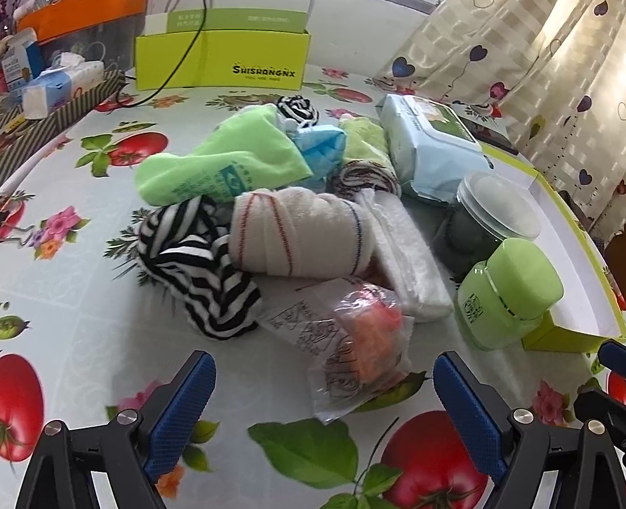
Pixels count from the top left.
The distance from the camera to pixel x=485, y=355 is 161mm.
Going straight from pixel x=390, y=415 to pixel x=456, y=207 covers 144mm.
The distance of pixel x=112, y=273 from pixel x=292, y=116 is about 229mm.
